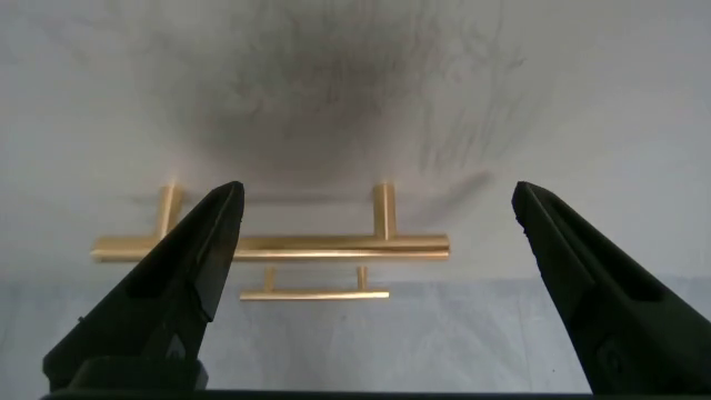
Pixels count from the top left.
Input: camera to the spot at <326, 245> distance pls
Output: From where the picture was taken, the spot at <326, 245> is about 174mm away.
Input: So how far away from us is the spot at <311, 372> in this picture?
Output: Along the camera's viewing axis, the spot at <311, 372> is 520mm out.
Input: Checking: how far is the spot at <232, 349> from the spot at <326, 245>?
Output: distance from the spot at <232, 349> to the spot at <326, 245> is roughly 437mm
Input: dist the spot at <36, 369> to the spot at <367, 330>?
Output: Straight-line distance, the spot at <36, 369> to the spot at <367, 330>: 474mm.
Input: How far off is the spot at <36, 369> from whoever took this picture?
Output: From where the picture was taken, the spot at <36, 369> is about 513mm away.
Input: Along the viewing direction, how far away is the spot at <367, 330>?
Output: The spot at <367, 330> is at a depth of 539mm.
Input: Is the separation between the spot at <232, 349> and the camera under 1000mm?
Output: Yep.
